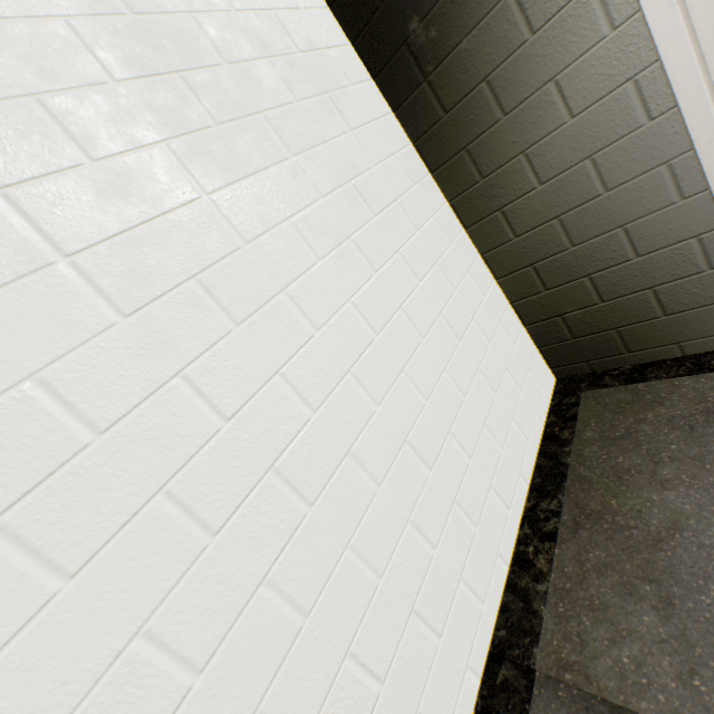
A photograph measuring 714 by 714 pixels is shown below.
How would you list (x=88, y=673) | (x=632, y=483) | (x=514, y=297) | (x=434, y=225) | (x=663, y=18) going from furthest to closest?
1. (x=514, y=297)
2. (x=434, y=225)
3. (x=632, y=483)
4. (x=663, y=18)
5. (x=88, y=673)

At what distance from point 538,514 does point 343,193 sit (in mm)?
1591

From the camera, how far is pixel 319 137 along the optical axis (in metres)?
1.37

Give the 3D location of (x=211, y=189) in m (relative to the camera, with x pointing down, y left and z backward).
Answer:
(-0.48, 0.42, -1.03)

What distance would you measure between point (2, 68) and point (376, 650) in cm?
169

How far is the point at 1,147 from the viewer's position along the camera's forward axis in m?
0.74

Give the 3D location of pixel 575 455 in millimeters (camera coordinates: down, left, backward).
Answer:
(469, -1035, -1694)

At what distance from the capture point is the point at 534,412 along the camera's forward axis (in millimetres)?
1943

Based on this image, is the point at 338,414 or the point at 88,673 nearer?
the point at 88,673

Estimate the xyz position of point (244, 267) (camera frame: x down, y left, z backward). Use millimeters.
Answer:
(-260, 325, -1034)

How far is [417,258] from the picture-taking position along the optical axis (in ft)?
5.21

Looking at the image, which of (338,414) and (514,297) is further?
(514,297)

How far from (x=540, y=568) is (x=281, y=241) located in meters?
1.55

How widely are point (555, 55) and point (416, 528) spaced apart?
70.8 inches

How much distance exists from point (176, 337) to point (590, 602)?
5.09 ft

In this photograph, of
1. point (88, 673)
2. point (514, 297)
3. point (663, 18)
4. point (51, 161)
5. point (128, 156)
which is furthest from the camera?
point (514, 297)

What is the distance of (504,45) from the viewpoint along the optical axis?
1389 mm

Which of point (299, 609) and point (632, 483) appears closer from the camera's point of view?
point (299, 609)

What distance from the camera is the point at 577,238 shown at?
65.9 inches

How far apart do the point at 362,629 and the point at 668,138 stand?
197cm

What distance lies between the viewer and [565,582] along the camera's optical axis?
1305 millimetres

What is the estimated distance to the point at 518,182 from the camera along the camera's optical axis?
65.1 inches

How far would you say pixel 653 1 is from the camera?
113 centimetres
